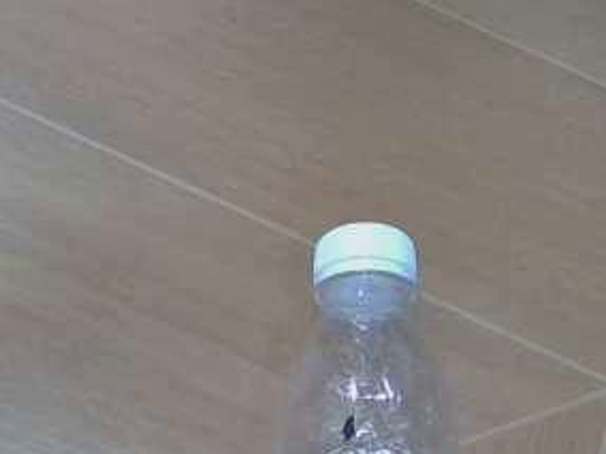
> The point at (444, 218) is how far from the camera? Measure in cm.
Looks like 32.5 cm.
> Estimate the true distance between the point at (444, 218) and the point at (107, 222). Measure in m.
Approximately 0.126 m.
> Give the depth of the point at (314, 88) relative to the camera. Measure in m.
Depth: 0.349 m.
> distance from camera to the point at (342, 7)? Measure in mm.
It's roughly 376 mm from the lens.
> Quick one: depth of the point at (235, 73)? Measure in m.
That's 0.346 m.
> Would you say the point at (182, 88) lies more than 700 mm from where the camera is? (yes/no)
no
